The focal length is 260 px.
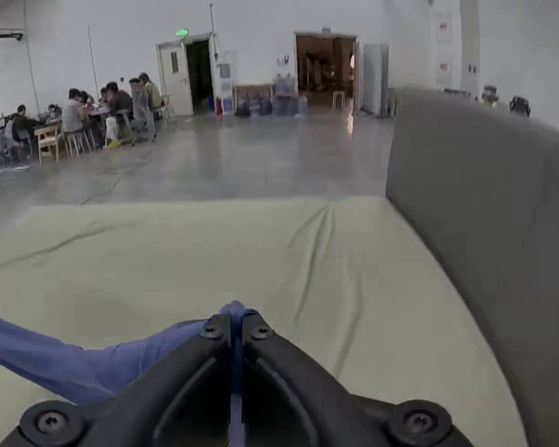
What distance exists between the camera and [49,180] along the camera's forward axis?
106.61 inches

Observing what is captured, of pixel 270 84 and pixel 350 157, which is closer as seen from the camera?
pixel 350 157

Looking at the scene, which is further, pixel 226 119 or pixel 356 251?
pixel 226 119

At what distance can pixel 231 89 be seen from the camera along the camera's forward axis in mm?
5640

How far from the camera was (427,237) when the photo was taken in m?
0.813

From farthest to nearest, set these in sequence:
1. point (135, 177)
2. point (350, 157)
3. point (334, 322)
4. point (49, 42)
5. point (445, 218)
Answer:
point (49, 42) > point (350, 157) > point (135, 177) > point (445, 218) > point (334, 322)

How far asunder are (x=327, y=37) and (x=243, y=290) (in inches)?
274.25

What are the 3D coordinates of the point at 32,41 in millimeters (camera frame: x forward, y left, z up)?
(3774, 7064, 5394)

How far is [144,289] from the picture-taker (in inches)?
25.88

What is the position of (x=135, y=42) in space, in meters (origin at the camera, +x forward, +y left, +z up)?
(4.753, 3.472, 4.630)

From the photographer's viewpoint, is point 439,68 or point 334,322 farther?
point 439,68

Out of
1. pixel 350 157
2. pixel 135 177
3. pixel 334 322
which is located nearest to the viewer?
pixel 334 322

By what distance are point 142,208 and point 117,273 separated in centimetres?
43.2

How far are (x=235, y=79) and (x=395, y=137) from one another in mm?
5954

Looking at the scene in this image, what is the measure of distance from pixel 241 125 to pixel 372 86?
11.230ft

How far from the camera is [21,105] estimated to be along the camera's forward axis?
3.068 meters

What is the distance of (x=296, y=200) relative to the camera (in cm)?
111.8

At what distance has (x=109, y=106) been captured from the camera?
11.614 ft

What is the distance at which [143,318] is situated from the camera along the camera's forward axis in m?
0.572

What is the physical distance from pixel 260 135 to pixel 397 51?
503.1cm

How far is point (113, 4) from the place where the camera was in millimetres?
4010

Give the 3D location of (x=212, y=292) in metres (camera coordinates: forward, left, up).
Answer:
(0.669, 0.175, -0.190)

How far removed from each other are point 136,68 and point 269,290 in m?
7.061
